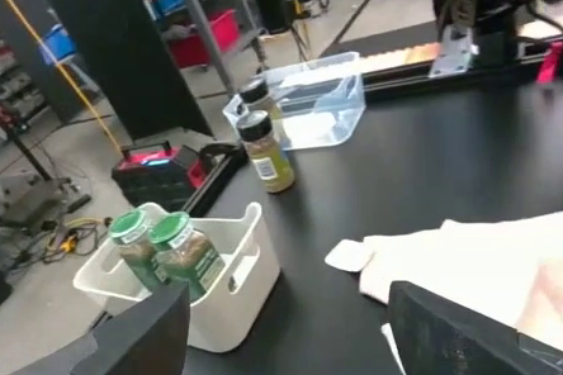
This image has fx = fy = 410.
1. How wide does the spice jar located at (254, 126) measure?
roughly 4.3 cm
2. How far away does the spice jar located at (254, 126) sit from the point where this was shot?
51.0 cm.
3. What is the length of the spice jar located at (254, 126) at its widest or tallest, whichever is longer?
I'd say 11.0 cm.
